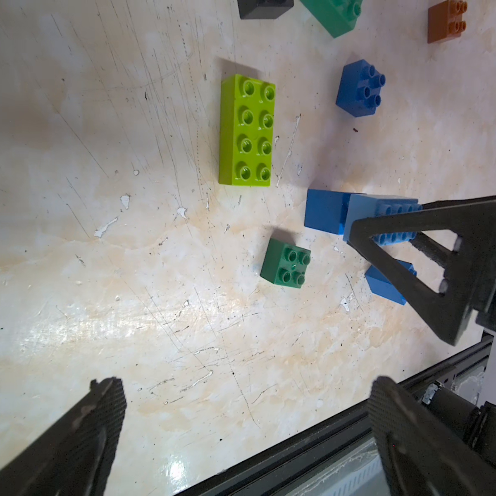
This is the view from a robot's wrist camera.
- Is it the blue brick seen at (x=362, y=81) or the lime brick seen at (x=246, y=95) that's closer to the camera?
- The lime brick.
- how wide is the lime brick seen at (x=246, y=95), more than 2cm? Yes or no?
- Yes.
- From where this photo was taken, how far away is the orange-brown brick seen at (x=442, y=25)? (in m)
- About 0.289m.
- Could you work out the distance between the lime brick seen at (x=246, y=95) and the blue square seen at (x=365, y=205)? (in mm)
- About 103mm.
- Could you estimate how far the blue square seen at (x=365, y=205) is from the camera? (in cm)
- About 18.8cm.
